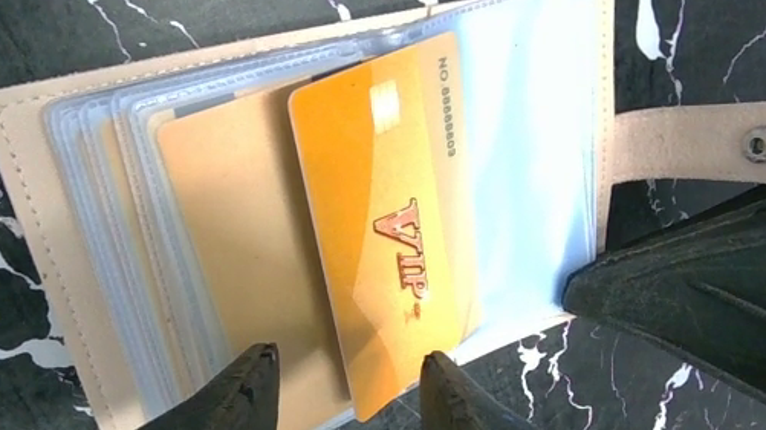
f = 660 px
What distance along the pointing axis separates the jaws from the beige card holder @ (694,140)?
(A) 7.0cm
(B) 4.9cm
A
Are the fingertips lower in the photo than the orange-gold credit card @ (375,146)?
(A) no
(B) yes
B
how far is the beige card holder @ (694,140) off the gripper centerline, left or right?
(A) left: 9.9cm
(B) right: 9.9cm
B
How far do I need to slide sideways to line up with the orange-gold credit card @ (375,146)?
Right: 0.7cm.
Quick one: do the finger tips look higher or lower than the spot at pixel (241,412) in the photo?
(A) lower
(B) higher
B
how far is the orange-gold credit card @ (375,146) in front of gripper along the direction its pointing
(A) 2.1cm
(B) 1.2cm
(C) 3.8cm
C
